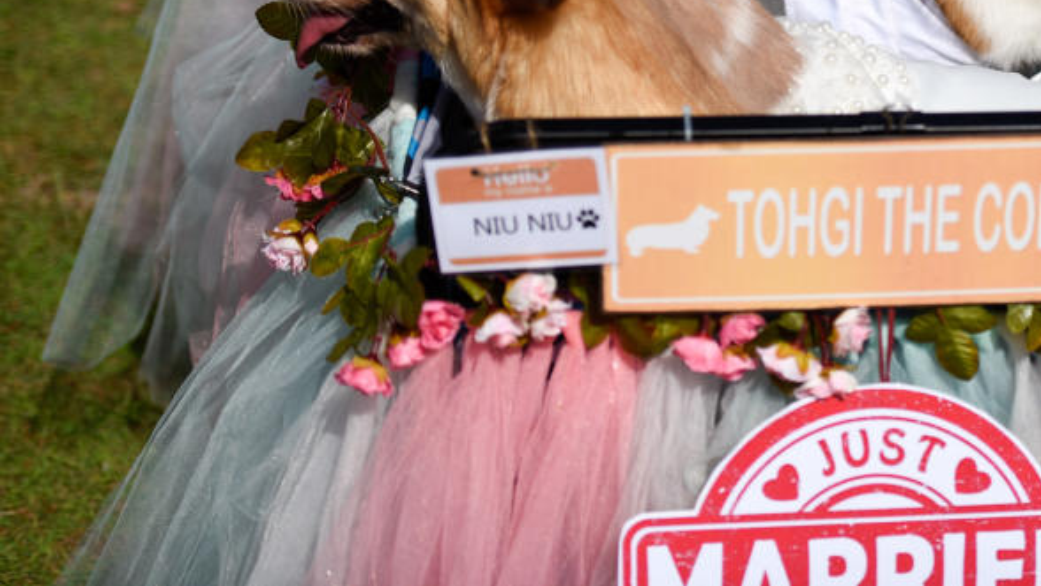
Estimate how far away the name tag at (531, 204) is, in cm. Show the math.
Opposite edges: (429, 215), (612, 205)
Actual size: about 8.3 cm
Size in pixels = sqrt((612 - 429)^2 + (215 - 205)^2) = 183 px
Focal length: about 5440 px
Depth = focal length * actual size / size in pixels = 5440 * 8.3 / 183 = 246.7 cm
